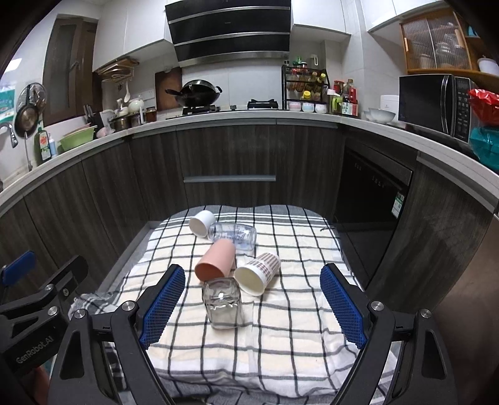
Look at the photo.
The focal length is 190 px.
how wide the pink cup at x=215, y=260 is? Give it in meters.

0.069

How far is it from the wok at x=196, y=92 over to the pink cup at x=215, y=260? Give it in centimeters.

114.8

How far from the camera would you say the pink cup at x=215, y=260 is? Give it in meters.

0.396

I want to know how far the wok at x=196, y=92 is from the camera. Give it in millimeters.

1044

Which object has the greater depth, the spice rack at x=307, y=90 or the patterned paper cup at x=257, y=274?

spice rack

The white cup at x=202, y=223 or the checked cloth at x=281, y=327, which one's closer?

checked cloth

